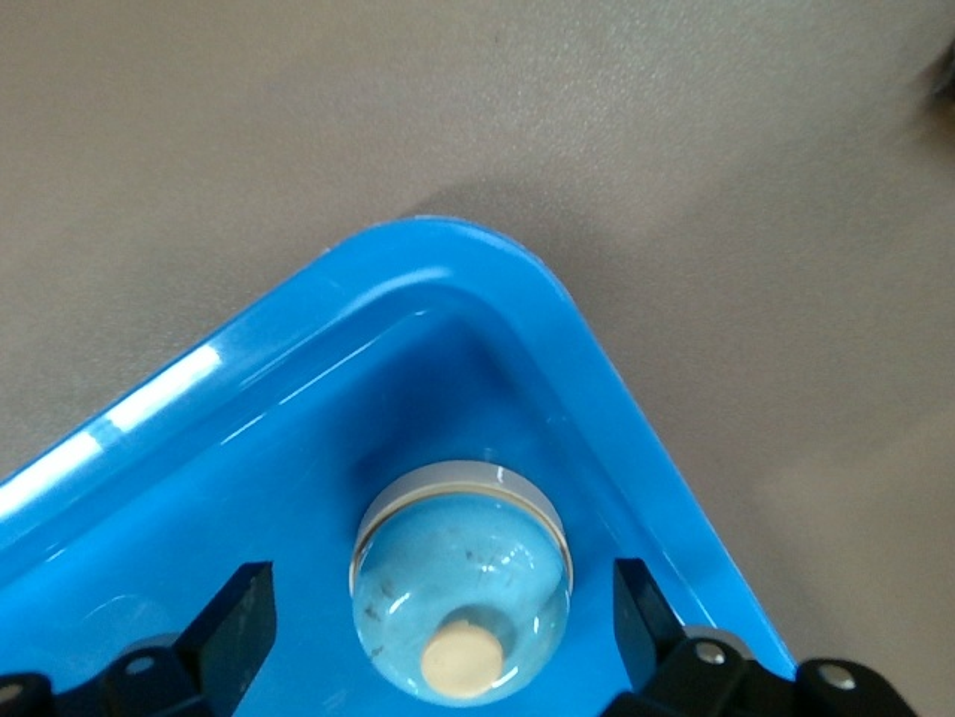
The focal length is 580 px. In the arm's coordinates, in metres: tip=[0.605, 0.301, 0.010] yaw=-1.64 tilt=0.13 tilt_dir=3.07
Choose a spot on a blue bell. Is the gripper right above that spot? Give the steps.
Blue bell: pixel (460, 584)
Going straight down, the gripper lands at: (442, 571)
Gap right in the image ≈ 0.005 m
Gap up in the image ≈ 0.012 m (measured in the arm's xy plane; from this camera angle, the point appears below the landing spot)
Image right, in the arm's axes = (cos(yaw), sin(yaw)) = (cos(-1.64), sin(-1.64)) = (-0.069, -0.998)
Image up, in the arm's axes = (-sin(yaw), cos(yaw)) = (0.998, -0.069)
Move = gap right × image right + gap up × image up = 0.005 × (-0.069, -0.998) + 0.012 × (0.998, -0.069) = (0.012, -0.006) m
New position = tip + move = (0.605, 0.301) + (0.012, -0.006) = (0.617, 0.295) m
Length of the move = √(0.012² + (-0.006)²) = 0.013 m
Lined up (within 0.02 m)? 0.013 < 0.02, so yes
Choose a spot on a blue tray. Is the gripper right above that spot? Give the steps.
Blue tray: pixel (493, 277)
Going straight down, the gripper lands at: (442, 571)
Gap right in the image ≈ 0.014 m
Gap up in the image ≈ 0.085 m
Image right, in the arm's axes = (cos(yaw), sin(yaw)) = (cos(-1.64), sin(-1.64)) = (-0.069, -0.998)
Image up, in the arm's axes = (-sin(yaw), cos(yaw)) = (0.998, -0.069)
Move = gap right × image right + gap up × image up = 0.014 × (-0.069, -0.998) + 0.085 × (0.998, -0.069) = (0.084, -0.020) m
New position = tip + move = (0.605, 0.301) + (0.084, -0.020) = (0.689, 0.281) m
Length of the move = √(0.084² + (-0.020)²) = 0.086 m
Lined up (within 0.02 m)? 0.086 ≥ 0.02, so no
